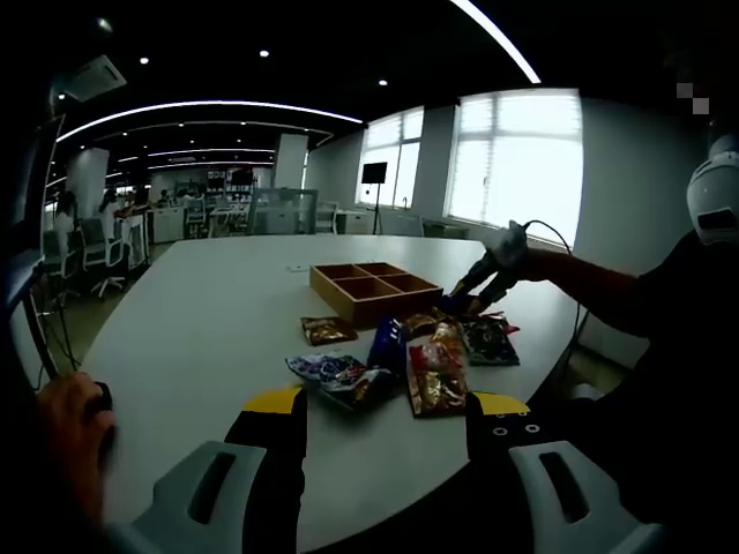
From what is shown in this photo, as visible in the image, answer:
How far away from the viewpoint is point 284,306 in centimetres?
40.9

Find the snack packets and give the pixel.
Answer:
(434, 371)

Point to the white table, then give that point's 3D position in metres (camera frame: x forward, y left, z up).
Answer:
[209, 312], at (0.336, 0.298, -0.054)

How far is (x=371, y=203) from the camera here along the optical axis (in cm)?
417.5

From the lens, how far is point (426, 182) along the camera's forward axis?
3214 mm

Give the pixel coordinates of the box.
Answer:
(372, 289)

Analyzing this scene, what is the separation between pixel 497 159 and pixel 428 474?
3009mm

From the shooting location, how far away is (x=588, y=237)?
1635 millimetres

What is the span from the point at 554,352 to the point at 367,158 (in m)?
4.699

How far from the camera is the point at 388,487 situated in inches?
5.33

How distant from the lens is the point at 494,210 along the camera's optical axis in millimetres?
2507

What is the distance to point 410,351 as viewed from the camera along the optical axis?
0.303 m

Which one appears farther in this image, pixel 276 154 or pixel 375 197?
pixel 276 154

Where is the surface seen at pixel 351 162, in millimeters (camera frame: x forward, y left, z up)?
(4600, 661, 2471)

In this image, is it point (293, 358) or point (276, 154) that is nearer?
point (293, 358)

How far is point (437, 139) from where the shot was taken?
2.942m

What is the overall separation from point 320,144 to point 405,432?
6.673 meters

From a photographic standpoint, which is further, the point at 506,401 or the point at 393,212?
the point at 393,212

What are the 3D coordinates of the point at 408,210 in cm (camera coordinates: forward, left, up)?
(355.1, -37.5, 106.0)

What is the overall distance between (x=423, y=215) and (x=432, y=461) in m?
3.401
